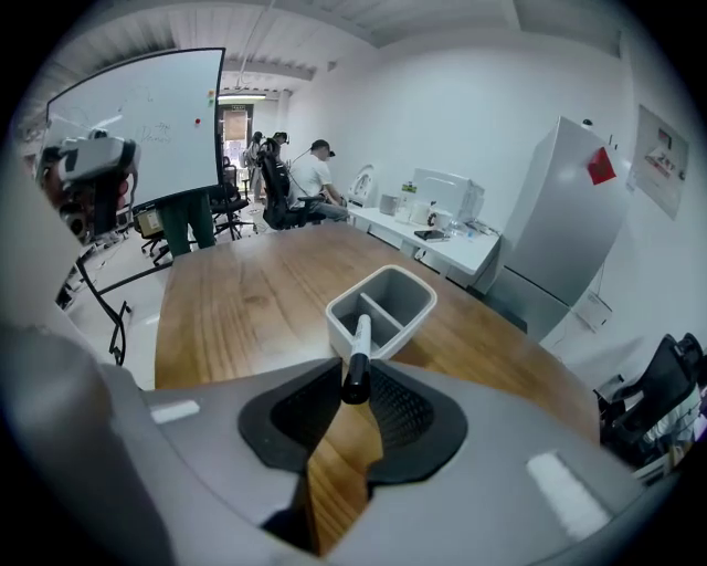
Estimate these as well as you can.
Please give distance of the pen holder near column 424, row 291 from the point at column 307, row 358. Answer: The distance is about 18.5 centimetres.
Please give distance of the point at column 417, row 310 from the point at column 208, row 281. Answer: The distance is about 41.8 centimetres.
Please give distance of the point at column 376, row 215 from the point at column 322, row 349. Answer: The distance is about 69.5 centimetres.
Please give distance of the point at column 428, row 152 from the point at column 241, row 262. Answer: The distance is about 185.1 centimetres.
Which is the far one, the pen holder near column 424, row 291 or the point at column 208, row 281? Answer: I think the point at column 208, row 281.
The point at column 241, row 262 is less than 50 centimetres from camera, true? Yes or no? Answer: yes
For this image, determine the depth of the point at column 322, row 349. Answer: It's 22.3 centimetres away.
